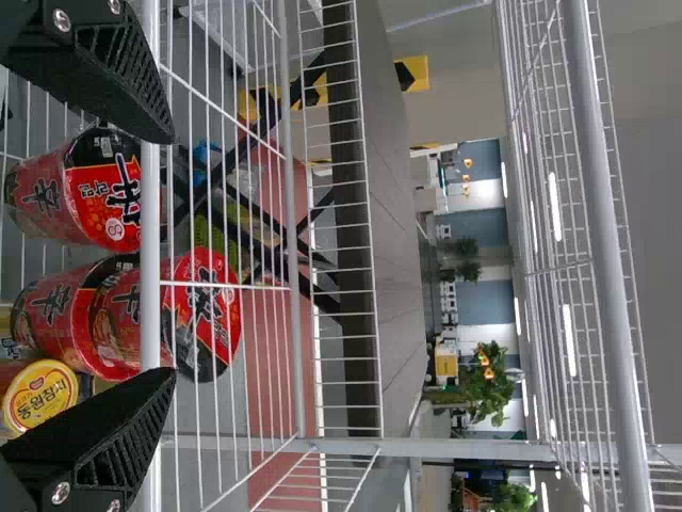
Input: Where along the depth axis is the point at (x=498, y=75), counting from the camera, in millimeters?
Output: 1575 millimeters
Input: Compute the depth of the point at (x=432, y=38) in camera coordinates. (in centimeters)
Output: 156.3 centimeters
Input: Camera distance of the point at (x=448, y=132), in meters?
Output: 2.095 meters
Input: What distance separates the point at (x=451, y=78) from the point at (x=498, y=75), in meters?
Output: 0.177 meters
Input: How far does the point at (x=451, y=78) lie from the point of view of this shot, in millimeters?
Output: 1579 millimeters
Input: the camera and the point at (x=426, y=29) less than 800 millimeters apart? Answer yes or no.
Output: no
